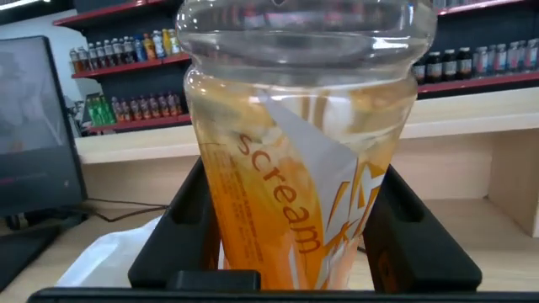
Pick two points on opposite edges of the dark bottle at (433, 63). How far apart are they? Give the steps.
Actual size ≈ 17.4 cm
Edge pixels: (433, 83), (434, 52)
Size in pixels = sqrt((434 - 433)^2 + (83 - 52)^2) = 31 px
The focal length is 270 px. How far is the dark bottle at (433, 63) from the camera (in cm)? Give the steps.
Depth = focal length * actual size / size in pixels = 270 * 17.4 / 31 = 151.5 cm
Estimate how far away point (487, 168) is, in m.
0.434
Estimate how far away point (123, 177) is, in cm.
57.2
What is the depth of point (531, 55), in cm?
147.0
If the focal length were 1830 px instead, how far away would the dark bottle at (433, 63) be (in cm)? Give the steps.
Depth = focal length * actual size / size in pixels = 1830 * 17.4 / 31 = 1027.2 cm
